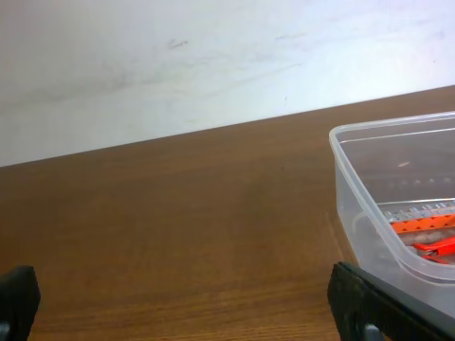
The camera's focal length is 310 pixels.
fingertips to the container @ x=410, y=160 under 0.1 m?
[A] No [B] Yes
[A]

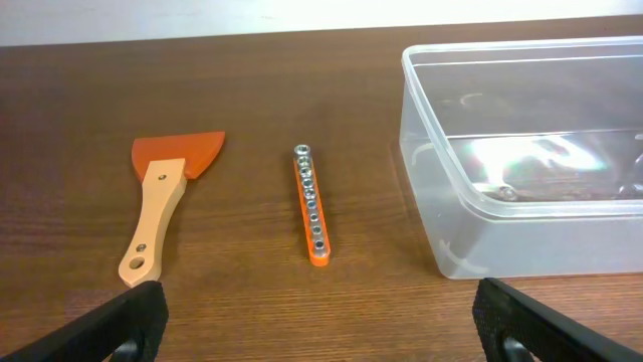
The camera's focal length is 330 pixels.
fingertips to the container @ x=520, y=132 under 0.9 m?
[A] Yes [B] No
[A]

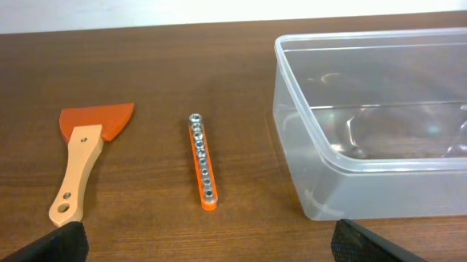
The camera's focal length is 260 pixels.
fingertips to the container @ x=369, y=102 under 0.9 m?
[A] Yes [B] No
[A]

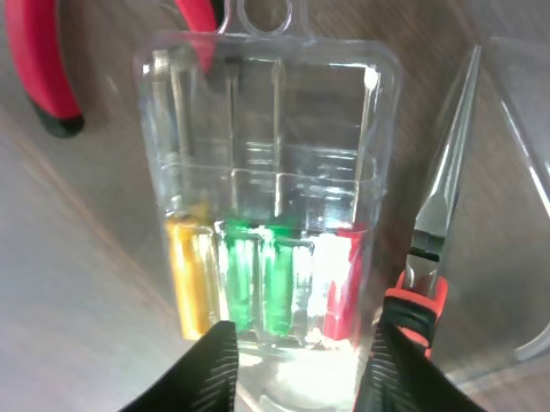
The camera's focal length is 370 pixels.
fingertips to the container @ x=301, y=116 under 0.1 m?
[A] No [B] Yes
[B]

